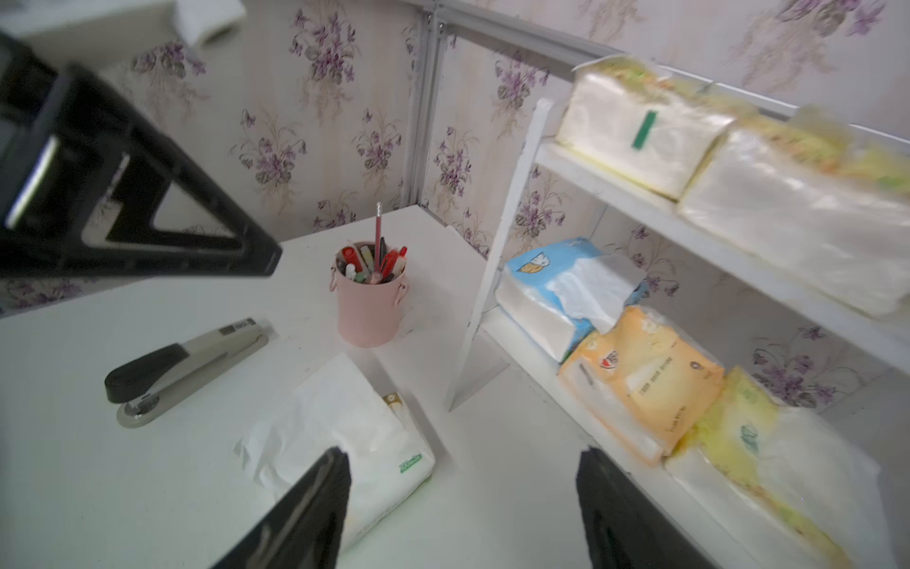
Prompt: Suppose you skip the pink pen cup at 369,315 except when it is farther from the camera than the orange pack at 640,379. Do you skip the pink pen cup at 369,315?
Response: No

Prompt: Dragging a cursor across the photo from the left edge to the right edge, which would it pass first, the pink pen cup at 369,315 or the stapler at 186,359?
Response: The stapler

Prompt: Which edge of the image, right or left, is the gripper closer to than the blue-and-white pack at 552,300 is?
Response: Left

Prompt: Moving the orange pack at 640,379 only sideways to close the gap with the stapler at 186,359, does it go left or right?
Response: Left

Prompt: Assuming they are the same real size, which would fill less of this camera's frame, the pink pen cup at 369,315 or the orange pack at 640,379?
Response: The pink pen cup

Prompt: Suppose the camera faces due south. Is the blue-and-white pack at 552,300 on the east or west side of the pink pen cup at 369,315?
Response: West

